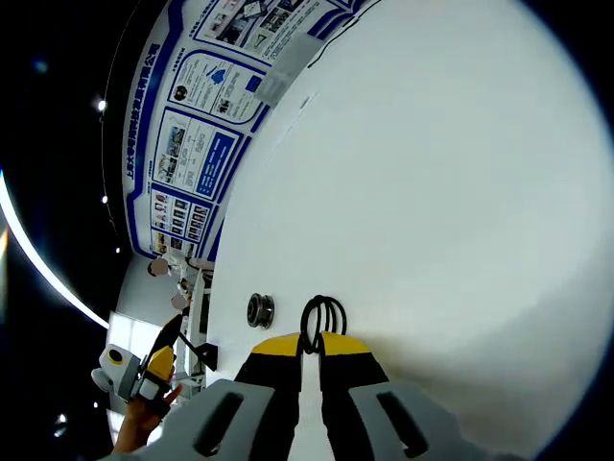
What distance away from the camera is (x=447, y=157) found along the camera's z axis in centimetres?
9.2

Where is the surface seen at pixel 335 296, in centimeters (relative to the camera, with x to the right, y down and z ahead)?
(1.8, 4.2, 14.2)

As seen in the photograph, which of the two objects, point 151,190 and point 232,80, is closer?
point 232,80

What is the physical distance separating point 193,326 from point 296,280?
2026 mm

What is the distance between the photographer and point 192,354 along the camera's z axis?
1355 mm

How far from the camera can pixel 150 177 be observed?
83.23 inches

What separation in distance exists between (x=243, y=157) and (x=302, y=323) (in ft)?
8.19

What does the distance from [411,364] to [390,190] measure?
0.11 metres

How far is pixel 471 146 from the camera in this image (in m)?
0.08

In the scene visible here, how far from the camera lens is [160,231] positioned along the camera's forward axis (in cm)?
295.5

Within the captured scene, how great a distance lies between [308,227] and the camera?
0.678ft

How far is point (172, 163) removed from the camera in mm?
2071

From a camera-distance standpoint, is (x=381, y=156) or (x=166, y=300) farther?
(x=166, y=300)

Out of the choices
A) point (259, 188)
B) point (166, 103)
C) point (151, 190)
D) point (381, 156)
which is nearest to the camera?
point (381, 156)

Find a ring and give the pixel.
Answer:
(324, 317)

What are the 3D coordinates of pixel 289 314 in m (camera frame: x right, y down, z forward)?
(-0.021, 0.075, 0.188)

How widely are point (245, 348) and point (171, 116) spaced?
8.244 ft

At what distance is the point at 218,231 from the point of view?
10.571 ft
